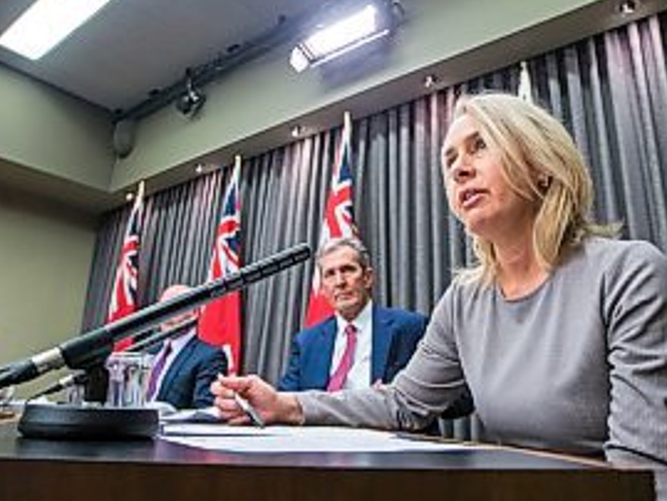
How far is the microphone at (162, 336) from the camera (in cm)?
104.0
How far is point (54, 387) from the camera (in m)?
0.794
